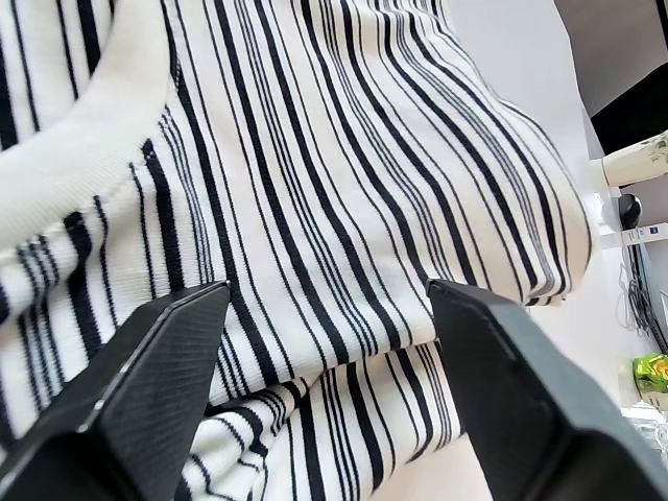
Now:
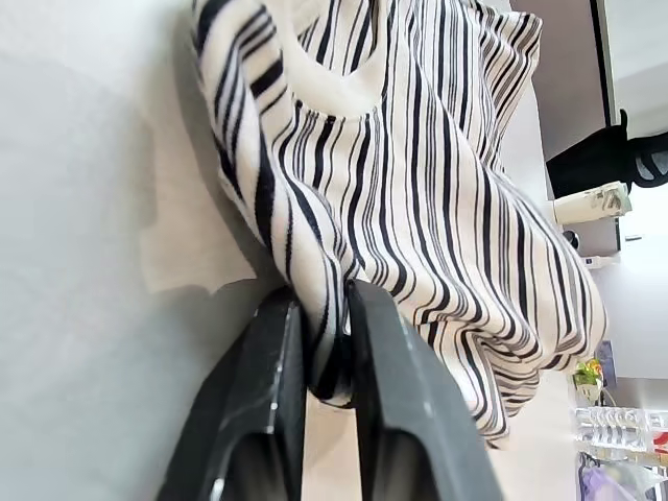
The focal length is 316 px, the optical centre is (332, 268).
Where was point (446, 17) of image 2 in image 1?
out of view
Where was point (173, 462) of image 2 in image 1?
on the gripper
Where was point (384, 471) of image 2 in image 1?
on the gripper
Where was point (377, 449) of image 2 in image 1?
on the gripper
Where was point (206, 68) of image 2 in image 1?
out of view
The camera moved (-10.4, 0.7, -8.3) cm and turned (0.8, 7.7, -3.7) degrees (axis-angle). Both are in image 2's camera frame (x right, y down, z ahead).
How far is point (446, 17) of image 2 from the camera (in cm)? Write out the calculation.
Match in image 1: out of view, so can't triangulate
Depth by eye ≈ 19.7 cm
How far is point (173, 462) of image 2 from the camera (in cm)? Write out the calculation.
Match in image 1: it moves with the camera, so can't triangulate
Depth by eye ≈ 5.0 cm
